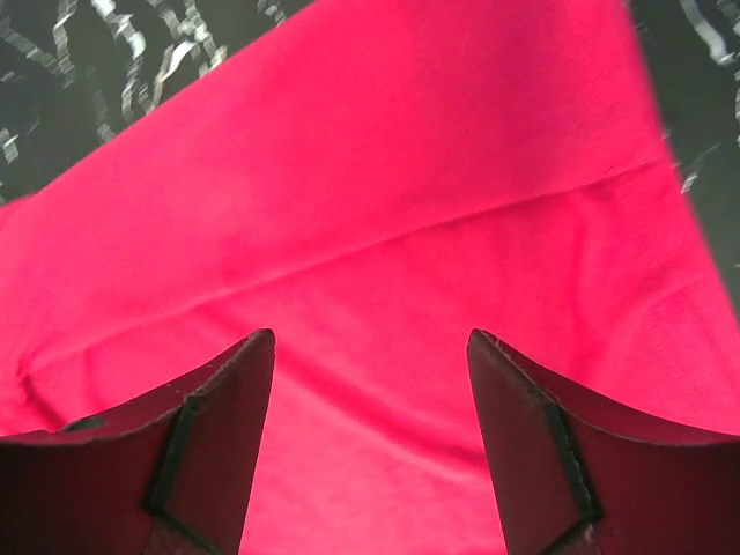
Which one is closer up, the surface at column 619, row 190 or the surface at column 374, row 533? The surface at column 619, row 190
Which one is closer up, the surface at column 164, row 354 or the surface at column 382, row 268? The surface at column 382, row 268
